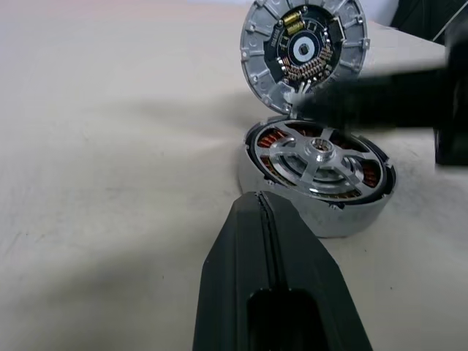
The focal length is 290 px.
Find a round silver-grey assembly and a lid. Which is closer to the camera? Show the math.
Round silver-grey assembly: at (338, 179), depth ~ 16.3 cm
Lid: at (301, 45), depth ~ 19.3 cm
Compare the depths: 16.3 < 19.3
Closer to the camera: round silver-grey assembly
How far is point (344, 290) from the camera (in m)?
0.062
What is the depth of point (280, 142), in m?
0.175
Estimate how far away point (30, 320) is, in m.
0.110
